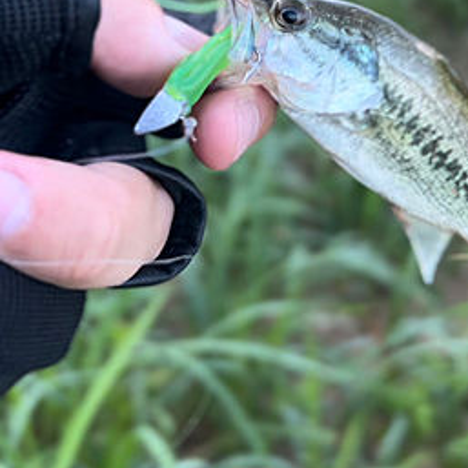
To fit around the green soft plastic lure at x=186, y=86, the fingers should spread 0.7 cm.
